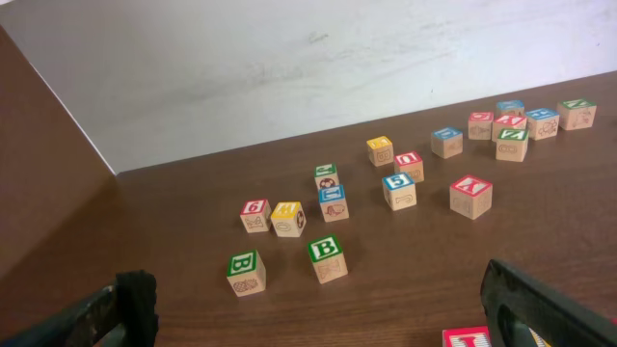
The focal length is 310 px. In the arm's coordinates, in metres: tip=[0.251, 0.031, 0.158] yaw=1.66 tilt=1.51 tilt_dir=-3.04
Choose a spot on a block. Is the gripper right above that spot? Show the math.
Block: pixel (329, 263)
Going straight down, the gripper lands: below the image
Offset right in the image ≈ -0.015 m
Offset up in the image ≈ 0.149 m
Image right, in the arm's axes = (cos(yaw), sin(yaw)) = (cos(1.66), sin(1.66)) = (-0.089, 0.996)
Image up, in the arm's axes = (-sin(yaw), cos(yaw)) = (-0.996, -0.089)
Move = offset right × image right + offset up × image up = -0.015 × (-0.089, 0.996) + 0.149 × (-0.996, -0.089) = (-0.147, -0.028) m
Goal = tip + move = (0.251, 0.031) + (-0.147, -0.028) = (0.104, 0.003) m
Distance to move = √((-0.147)² + (-0.028)²) = 0.150 m
Lined up (within 0.02 m)? 0.150 ≥ 0.02, so no
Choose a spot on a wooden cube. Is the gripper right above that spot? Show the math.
Wooden cube: pixel (469, 189)
Going straight down, the gripper lands: below the image
Offset right in the image ≈ 0.140 m
Offset up in the image ≈ 0.207 m
Image right, in the arm's axes = (cos(yaw), sin(yaw)) = (cos(1.66), sin(1.66)) = (-0.089, 0.996)
Image up, in the arm's axes = (-sin(yaw), cos(yaw)) = (-0.996, -0.089)
Move = offset right × image right + offset up × image up = 0.140 × (-0.089, 0.996) + 0.207 × (-0.996, -0.089) = (-0.219, 0.121) m
Goal = tip + move = (0.251, 0.031) + (-0.219, 0.121) = (0.032, 0.152) m
Distance to move = √((-0.219)² + 0.121²) = 0.250 m
Lined up (within 0.02 m)? 0.250 ≥ 0.02, so no
